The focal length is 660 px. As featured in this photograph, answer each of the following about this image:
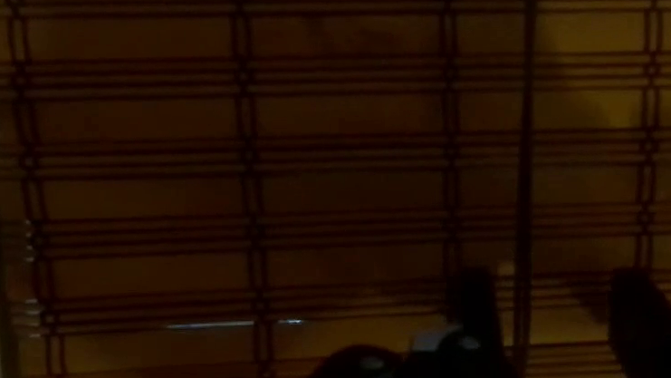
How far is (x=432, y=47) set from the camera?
159mm

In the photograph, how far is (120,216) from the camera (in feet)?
0.56

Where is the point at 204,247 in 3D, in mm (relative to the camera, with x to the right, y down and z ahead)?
(-32, 14, 169)

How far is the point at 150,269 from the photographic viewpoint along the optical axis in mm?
171

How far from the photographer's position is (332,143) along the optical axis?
0.16m

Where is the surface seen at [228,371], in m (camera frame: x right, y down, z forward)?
(-0.027, 0.046, 0.173)

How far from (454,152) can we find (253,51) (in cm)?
5.3

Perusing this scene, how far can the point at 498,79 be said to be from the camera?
0.16 metres

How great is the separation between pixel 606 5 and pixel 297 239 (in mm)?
94

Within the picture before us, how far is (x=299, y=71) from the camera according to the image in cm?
16.3

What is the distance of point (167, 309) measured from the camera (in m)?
0.17

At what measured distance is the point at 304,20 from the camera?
0.16 meters

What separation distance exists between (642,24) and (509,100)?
3.7cm

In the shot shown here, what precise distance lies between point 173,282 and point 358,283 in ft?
0.15
